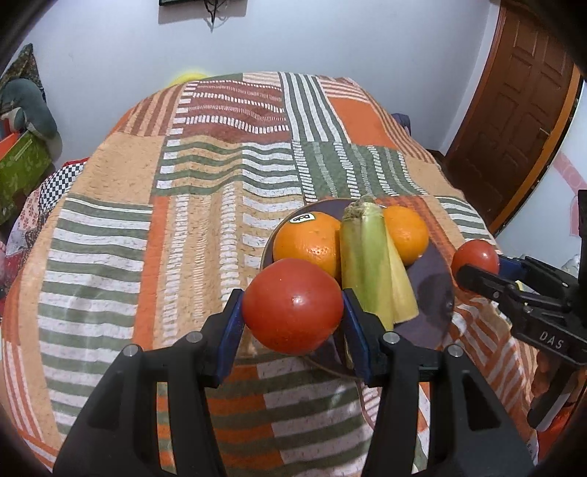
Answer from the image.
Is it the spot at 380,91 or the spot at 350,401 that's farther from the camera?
spot at 380,91
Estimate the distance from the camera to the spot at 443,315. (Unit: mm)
171
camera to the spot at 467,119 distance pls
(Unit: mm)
1355
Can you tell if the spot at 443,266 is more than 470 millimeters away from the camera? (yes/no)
No.
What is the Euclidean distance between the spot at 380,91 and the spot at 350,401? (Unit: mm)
1605
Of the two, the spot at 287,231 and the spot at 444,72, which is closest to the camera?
spot at 287,231
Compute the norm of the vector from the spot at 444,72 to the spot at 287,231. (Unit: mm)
1956
